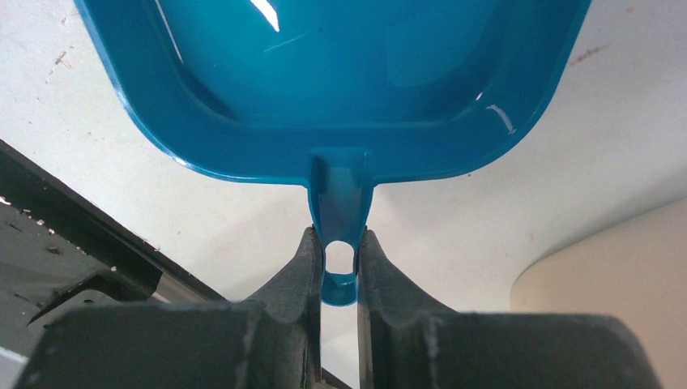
[INFO] true distance pixel (x=216, y=220) to pixel (x=646, y=49): 25.4 centimetres
[INFO] pixel (x=462, y=278) z-depth: 26.7 centimetres
[INFO] estimated depth of pixel (x=635, y=352): 3.2 centimetres
[INFO] farther item, pixel (x=216, y=220) vs pixel (x=542, y=322): Pixel (x=216, y=220)
[INFO] pixel (x=646, y=49) range from camera: 17.9 centimetres
[INFO] 3D distance between pixel (x=181, y=46) and pixel (x=635, y=352): 12.2 centimetres
